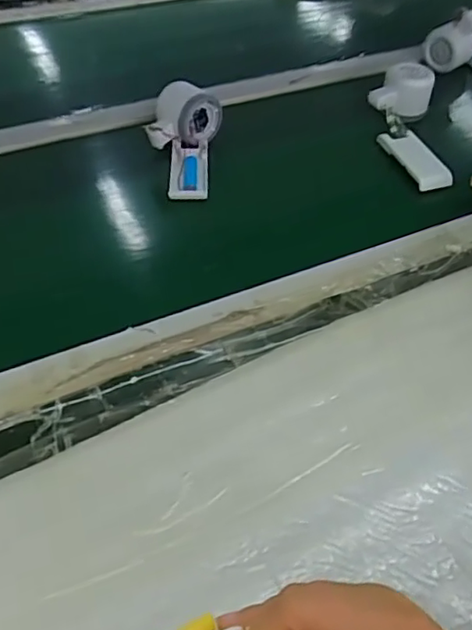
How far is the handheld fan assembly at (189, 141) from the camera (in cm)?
63.1
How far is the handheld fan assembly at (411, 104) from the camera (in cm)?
65.6
